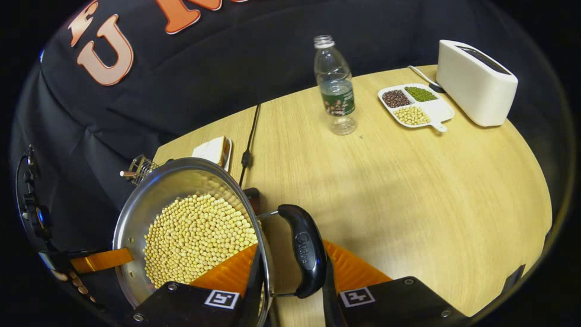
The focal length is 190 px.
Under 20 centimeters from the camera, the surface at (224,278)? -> yep
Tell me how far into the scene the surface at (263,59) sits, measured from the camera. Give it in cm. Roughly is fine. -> 48 centimeters
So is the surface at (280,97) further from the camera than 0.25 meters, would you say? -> yep
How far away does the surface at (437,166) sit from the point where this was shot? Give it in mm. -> 269 millimeters
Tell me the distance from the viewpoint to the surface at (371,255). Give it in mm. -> 230 millimeters
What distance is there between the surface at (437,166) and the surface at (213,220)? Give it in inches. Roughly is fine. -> 15 inches
